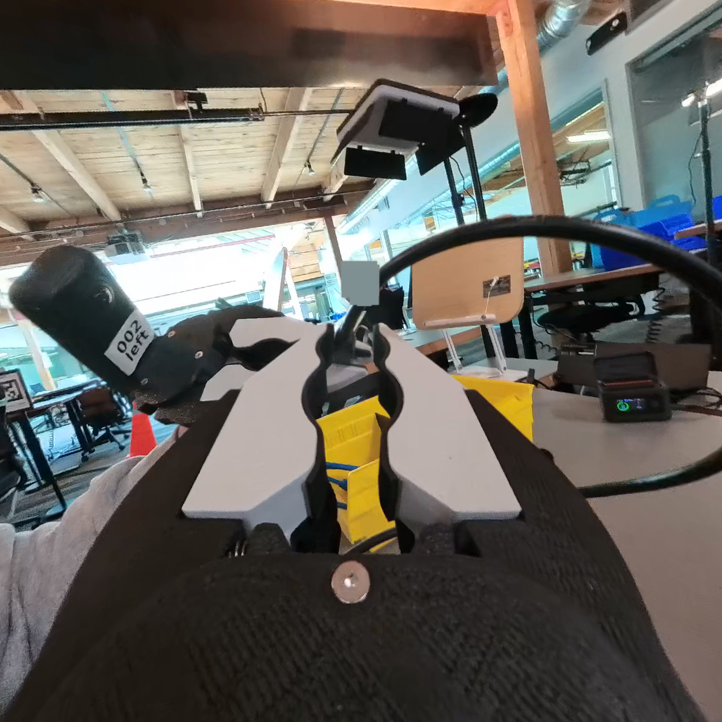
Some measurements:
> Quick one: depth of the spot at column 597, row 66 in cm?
Somewhere near 318.2 cm.
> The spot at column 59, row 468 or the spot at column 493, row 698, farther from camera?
The spot at column 59, row 468 is deeper.
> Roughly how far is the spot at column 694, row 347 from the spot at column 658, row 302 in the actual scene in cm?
That's roughly 343.0 cm.
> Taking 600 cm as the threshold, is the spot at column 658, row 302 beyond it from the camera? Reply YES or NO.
NO
